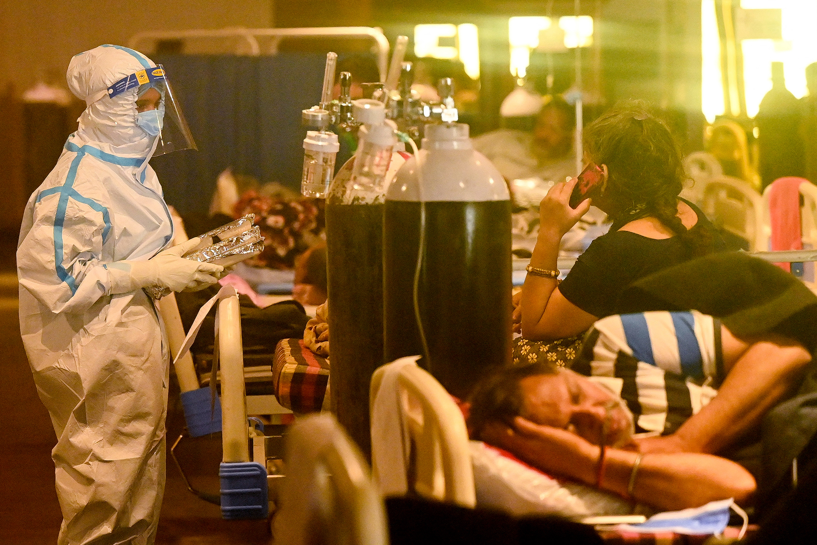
[INFO] real length of the blue face mask on bed at (692, 520): 0.19 metres
[INFO] distance camera to the patient wearing face mask at (578, 436): 2.02 metres
